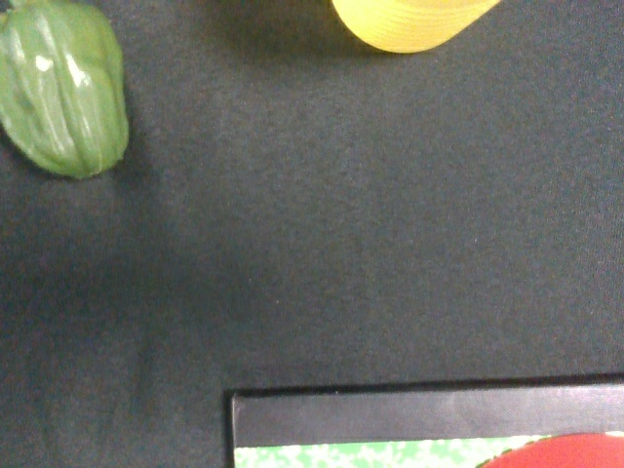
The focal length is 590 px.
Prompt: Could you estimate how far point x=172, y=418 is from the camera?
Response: 0.228 meters

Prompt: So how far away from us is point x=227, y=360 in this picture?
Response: 0.228 meters

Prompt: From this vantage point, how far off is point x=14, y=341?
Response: 0.229 meters

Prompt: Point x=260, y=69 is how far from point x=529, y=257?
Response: 0.126 meters

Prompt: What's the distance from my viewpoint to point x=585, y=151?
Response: 0.227 meters

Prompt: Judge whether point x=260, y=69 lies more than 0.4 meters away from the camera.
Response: no

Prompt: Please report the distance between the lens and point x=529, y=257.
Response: 0.227 meters

